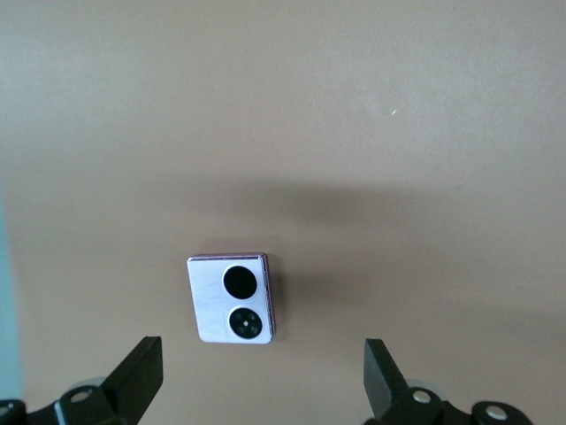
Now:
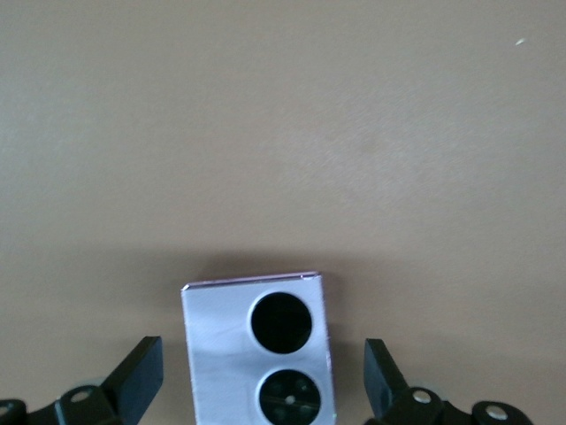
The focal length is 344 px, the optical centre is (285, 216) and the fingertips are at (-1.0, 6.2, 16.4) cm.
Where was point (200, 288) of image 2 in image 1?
[196, 260]
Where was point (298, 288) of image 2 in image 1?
[248, 264]
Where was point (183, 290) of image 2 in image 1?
[188, 261]
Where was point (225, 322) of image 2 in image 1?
[210, 280]
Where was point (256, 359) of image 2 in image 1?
[227, 300]
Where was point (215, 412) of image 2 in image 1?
[207, 326]
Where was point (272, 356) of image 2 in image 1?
[236, 300]
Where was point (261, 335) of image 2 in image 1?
[230, 288]
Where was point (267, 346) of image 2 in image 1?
[233, 294]
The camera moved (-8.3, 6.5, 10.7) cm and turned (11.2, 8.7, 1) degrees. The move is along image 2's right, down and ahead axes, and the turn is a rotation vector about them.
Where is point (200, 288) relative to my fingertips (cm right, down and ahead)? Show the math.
Same point in image 1: (196, 260)
Lens distortion: small
Corrected for the turn = (196, 260) rotated by (-11.2, -8.7, -1) degrees = (133, 338)
Shift in x = 133 - 200 = -67 px
Pixels from centre = 133 - 285 = -152 px
Depth = (focal length × move right - pixels from centre × move ahead) / shift = (344 × (-8.3) - (-152) × 10.7) / (-67) = (-2855.2 - (-1626.4)) / (-67) = -1228.8 / (-67) = 18.3 cm
Right of the camera = (x - centre x) × depth / focal length = (200 - 285) × 18.3 / 344 = -4.5 cm
Down from the camera = (y - centre y) × depth / focal length = (288 - 216) × 18.3 / 344 = 3.8 cm
Offset = (right, down, depth) - fingertips = (-4.5, 3.8, 18.3) - (-1.0, 6.2, 16.4) = (-3.5, -2.4, 1.9) cm
Between the fingers? no
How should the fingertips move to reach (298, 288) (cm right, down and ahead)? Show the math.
Same point in image 1: (248, 264)
Lens distortion: small
Corrected for the turn = (248, 264) rotated by (-11.2, -8.7, -1) degrees = (192, 339)
Shift in x = 192 - 298 = -106 px
Pixels from centre = 192 - 285 = -93 px
Depth = (focal length × move right - pixels from centre × move ahead) / shift = (344 × (-8.3) - (-93) × 10.7) / (-106) = (-2855.2 - (-995.1)) / (-106) = -1860.1 / (-106) = 17.5 cm
Right of the camera = (x - centre x) × depth / focal length = (298 - 285) × 17.5 / 344 = 0.7 cm
Down from the camera = (y - centre y) × depth / focal length = (288 - 216) × 17.5 / 344 = 3.7 cm
Offset = (right, down, depth) - fingertips = (0.7, 3.7, 17.5) - (-1.0, 6.2, 16.4) = (1.7, -2.5, 1.1) cm
Between the fingers? no
